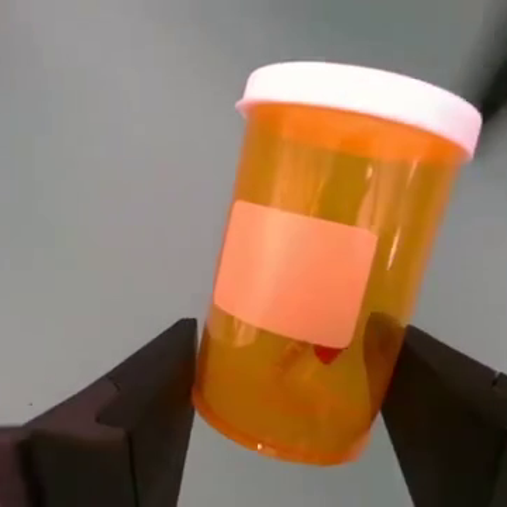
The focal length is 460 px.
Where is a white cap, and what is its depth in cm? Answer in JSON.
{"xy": [371, 92], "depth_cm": 7.0}
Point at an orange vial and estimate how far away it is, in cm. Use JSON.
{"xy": [362, 135], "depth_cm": 7.1}
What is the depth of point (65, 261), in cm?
19.6
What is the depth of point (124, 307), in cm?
18.7
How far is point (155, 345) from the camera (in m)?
0.088
